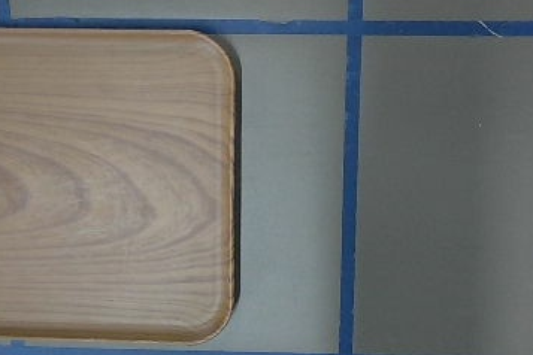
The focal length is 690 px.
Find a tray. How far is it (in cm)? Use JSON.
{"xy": [11, 182], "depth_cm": 49.4}
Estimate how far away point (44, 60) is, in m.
0.481
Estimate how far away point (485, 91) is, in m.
0.474
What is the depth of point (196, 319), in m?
0.504
